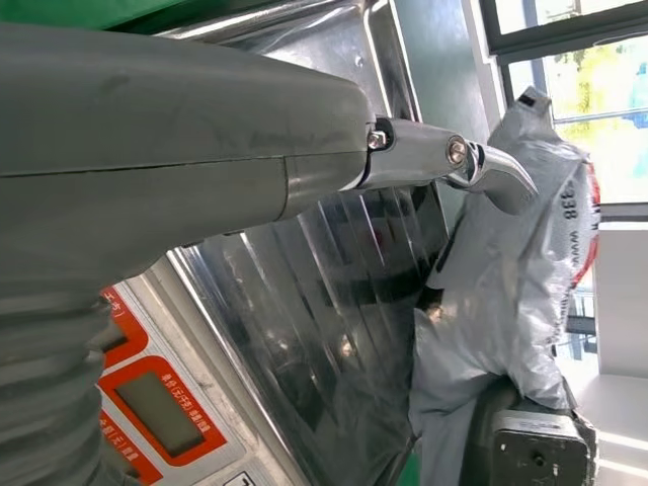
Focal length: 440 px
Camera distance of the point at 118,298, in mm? Estimated at 178mm.
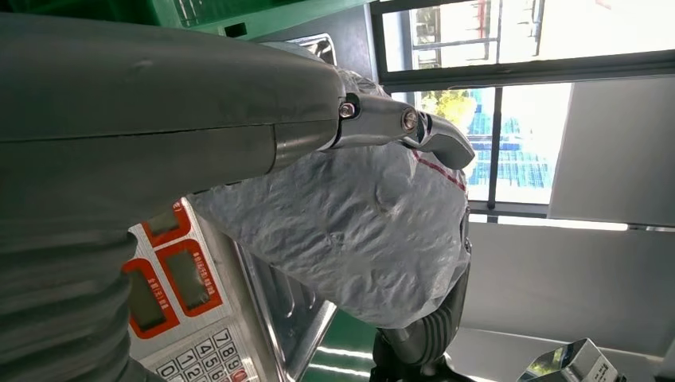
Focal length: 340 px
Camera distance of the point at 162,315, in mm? Estimated at 243mm.
